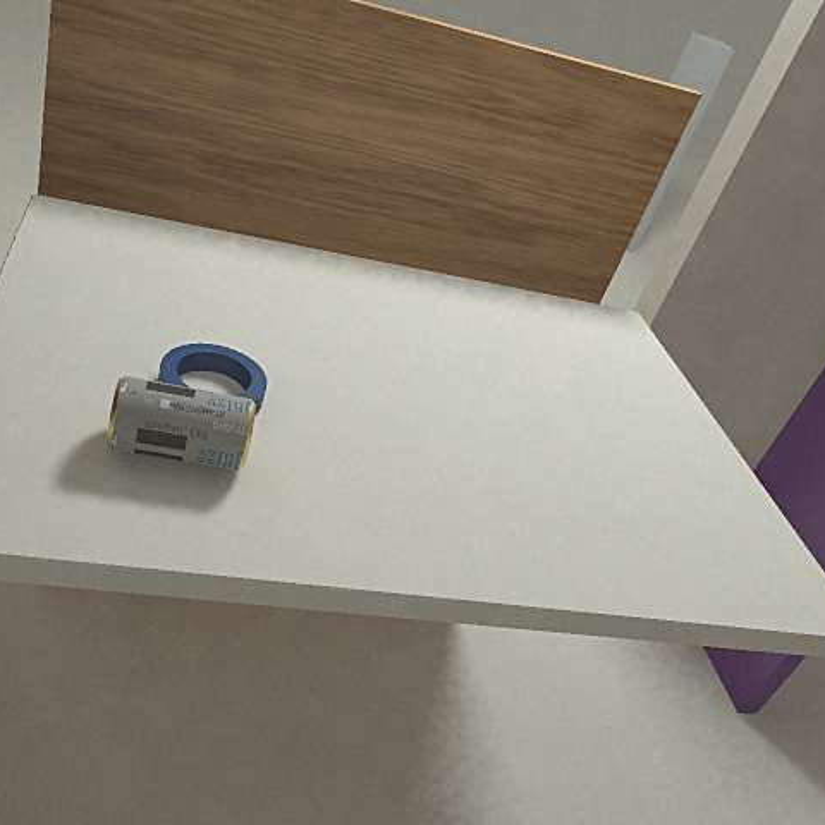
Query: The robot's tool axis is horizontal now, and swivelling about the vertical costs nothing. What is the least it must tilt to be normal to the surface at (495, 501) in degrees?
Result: 90
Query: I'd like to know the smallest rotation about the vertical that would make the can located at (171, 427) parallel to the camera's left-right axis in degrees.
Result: 7
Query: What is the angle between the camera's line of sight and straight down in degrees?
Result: 57
